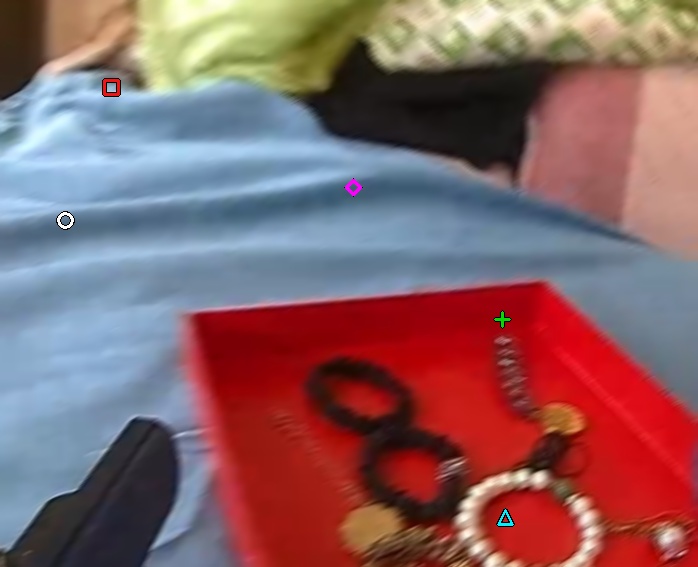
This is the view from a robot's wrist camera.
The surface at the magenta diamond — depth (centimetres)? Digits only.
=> 54.4
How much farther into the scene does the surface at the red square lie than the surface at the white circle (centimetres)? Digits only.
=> 23.6
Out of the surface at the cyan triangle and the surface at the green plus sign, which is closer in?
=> surface at the cyan triangle
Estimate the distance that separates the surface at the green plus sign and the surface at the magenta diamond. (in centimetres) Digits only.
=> 18.8
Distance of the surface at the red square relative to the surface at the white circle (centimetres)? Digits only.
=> 29.8
